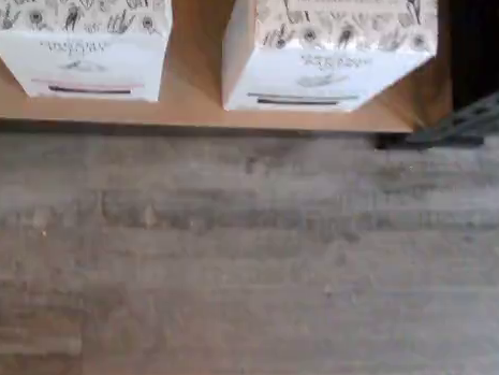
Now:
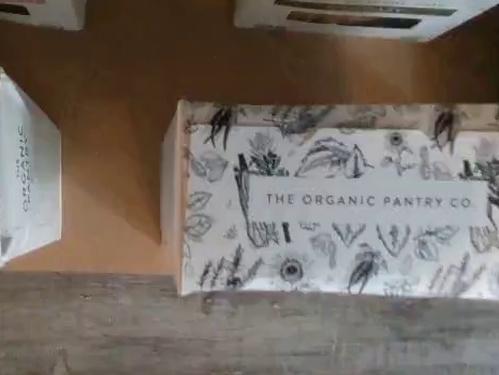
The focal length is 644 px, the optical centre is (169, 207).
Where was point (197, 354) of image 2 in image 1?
[243, 201]
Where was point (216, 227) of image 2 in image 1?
[271, 13]
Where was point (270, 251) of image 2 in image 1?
[299, 26]
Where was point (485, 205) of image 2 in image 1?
[406, 2]
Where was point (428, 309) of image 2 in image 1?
[404, 171]
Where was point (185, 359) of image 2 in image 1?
[234, 204]
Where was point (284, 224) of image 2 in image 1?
[306, 11]
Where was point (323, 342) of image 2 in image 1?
[330, 193]
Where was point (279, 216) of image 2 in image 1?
[303, 7]
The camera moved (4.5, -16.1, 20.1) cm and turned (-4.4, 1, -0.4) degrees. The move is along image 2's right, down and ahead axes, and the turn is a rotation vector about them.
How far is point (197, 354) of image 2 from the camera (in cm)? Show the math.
In image 1: (243, 201)
Lens distortion: small
Corrected for the turn = (243, 201) rotated by (4.4, -1, 0.4) degrees = (232, 152)
Shift in y = 152 - 354 = -202 px
Pixels from centre = 152 - 207 = -55 px
Depth = (focal length * move down - pixels from centre * move ahead) / shift = (644 * (-16.1) - (-55) * 20.1) / (-202) = (-10368.4 - (-1105.5)) / (-202) = -9262.9 / (-202) = 45.9 cm
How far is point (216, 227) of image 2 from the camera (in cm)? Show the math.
In image 1: (271, 13)
Lens distortion: small
Corrected for the turn = (271, 13) rotated by (4.4, -1, 0.4) degrees = (264, -41)
Shift in y = -41 - 227 = -268 px
Pixels from centre = -41 - 207 = -248 px
Depth = (focal length * move down - pixels from centre * move ahead) / shift = (644 * (-16.1) - (-248) * 20.1) / (-268) = (-10368.4 - (-4984.8)) / (-268) = -5383.6 / (-268) = 20.1 cm
